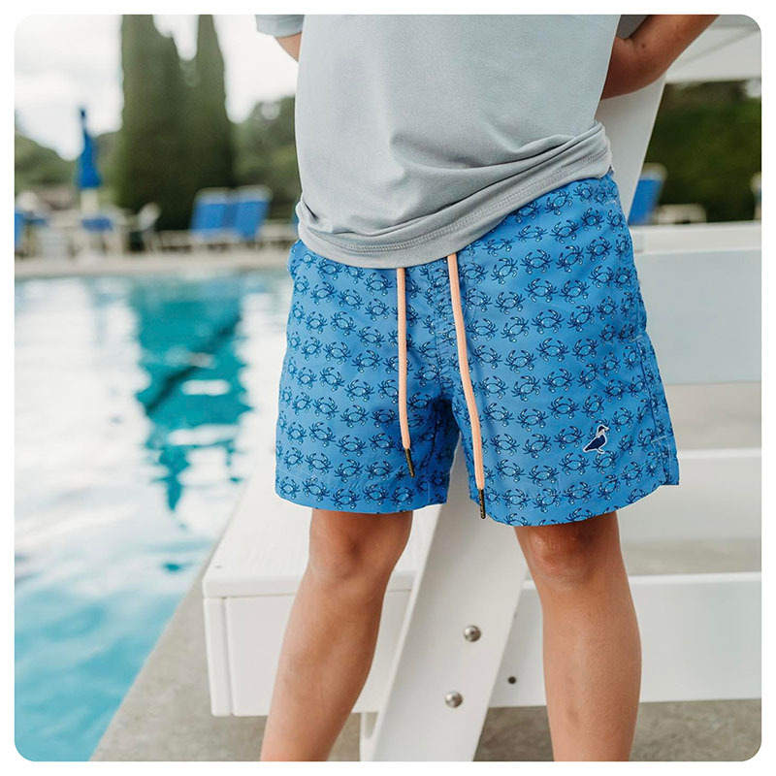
Relative to the camera, the boy sits at a depth of 4 ft.
The surface at (426, 102) lies at a distance from the surface at (353, 448) of about 1 ft.
Relative to the camera, the blue swim trunks sits at a depth of 4 ft.
The estimated depth of the surface at (333, 69) from the camera is 4 ft.
Measured point to point, the surface at (333, 69) and the surface at (600, 280) are 1 ft apart.
Measured from the camera, the surface at (600, 280) is 4 ft away.
From where the picture was taken, the surface at (353, 448) is about 4 ft away.
The surface at (426, 102) lies at roughly 4 ft from the camera.
